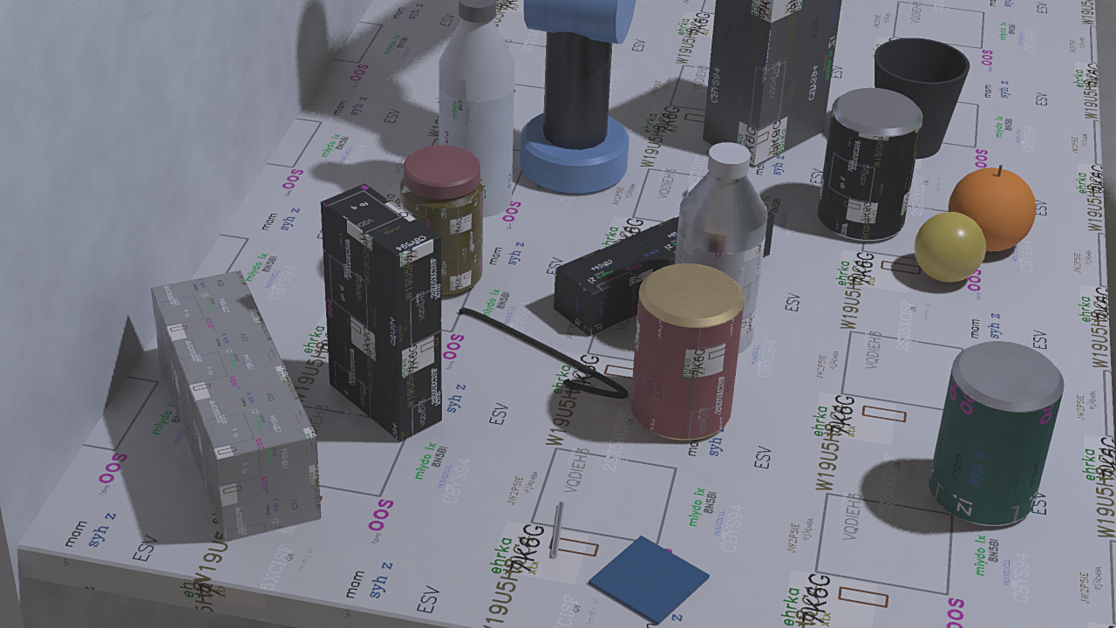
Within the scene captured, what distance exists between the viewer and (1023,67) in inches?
70.90

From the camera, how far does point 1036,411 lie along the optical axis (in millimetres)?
1207

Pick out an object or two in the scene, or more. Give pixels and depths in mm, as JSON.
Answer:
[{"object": "box", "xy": [383, 310], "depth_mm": 1265}, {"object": "bottle", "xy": [479, 99], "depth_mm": 1488}]

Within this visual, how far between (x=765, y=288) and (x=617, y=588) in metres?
0.369

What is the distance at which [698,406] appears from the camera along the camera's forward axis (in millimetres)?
1310

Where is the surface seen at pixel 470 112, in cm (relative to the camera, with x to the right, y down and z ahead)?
(-7.1, -16.3, 149.5)

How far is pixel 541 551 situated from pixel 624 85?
2.087ft

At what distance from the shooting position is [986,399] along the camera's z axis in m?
1.210

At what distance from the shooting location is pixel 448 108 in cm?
150.3

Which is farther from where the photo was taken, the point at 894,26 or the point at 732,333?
the point at 894,26

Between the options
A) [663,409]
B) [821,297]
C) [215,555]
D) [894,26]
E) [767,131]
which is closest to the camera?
[215,555]

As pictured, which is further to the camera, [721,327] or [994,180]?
[994,180]

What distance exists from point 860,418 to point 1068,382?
173 millimetres

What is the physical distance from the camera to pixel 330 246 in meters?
1.287

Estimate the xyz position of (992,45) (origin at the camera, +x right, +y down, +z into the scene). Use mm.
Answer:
(432, -266, 1835)

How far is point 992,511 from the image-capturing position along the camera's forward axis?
1.257m

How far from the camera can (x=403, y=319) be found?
1.259m

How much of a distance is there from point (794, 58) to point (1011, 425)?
495 millimetres
